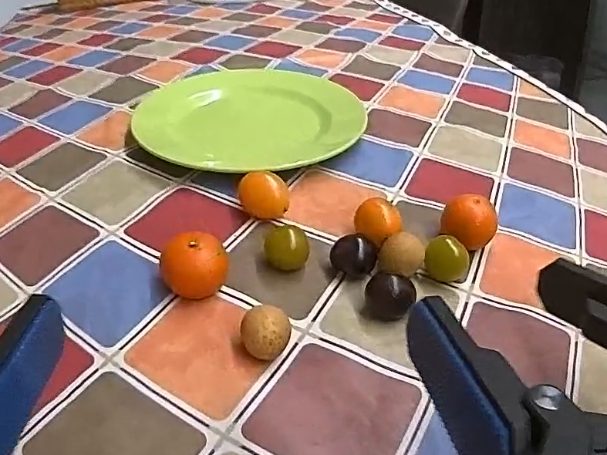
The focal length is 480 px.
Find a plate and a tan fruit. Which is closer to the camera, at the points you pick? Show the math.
Plate: pixel (163, 125), depth: about 43.9 cm
Tan fruit: pixel (266, 331), depth: about 22.4 cm
Comparison: 22.4 < 43.9
Answer: tan fruit
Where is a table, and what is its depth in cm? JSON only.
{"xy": [581, 138], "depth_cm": 42.2}
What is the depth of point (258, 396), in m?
0.21
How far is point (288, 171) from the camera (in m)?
0.38
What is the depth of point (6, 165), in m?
0.42
